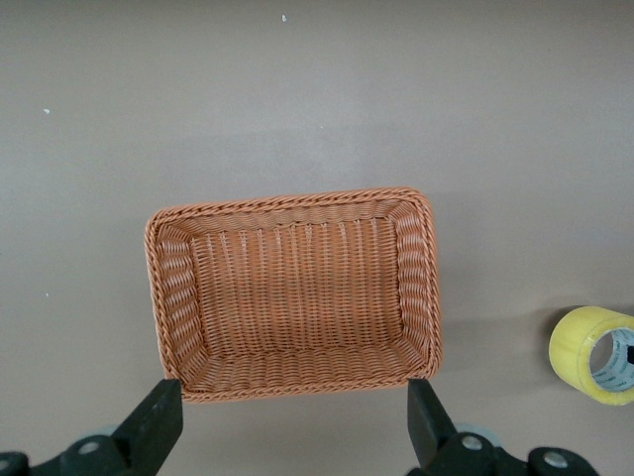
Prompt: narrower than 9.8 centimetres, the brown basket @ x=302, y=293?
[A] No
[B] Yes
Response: A

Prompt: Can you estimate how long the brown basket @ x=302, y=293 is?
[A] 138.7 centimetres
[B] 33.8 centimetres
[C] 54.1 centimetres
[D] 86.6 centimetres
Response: B

